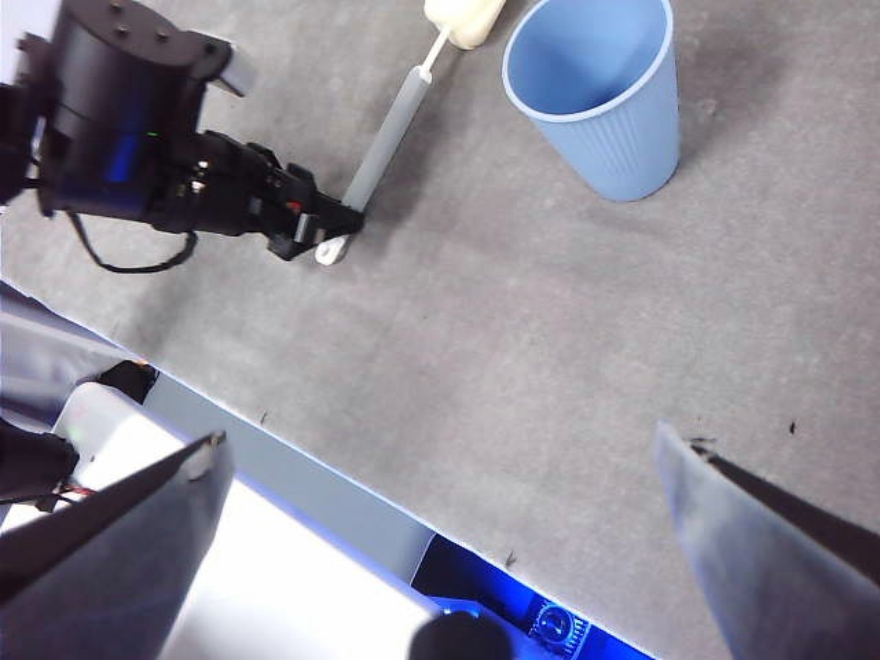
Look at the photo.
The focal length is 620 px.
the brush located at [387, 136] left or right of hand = Left
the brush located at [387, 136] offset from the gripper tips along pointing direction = 15.3 in
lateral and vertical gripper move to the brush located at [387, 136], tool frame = 1.9 in to the left and 1.4 in up
